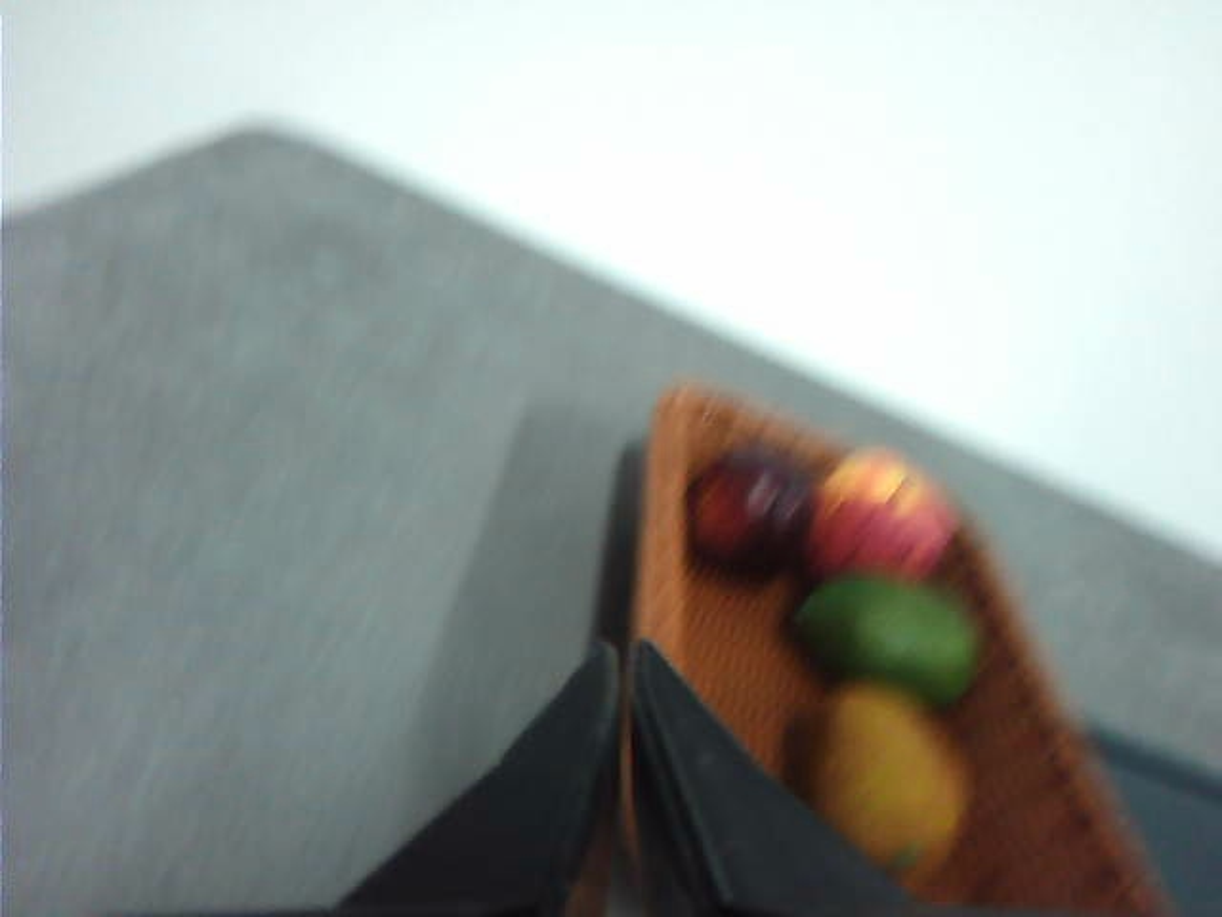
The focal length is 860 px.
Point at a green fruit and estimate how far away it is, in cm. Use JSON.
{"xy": [875, 629], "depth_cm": 37.1}
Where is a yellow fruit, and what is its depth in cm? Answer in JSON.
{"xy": [888, 782], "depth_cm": 29.7}
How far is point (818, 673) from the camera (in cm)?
39.8
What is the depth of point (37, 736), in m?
0.237
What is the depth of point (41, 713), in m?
0.242
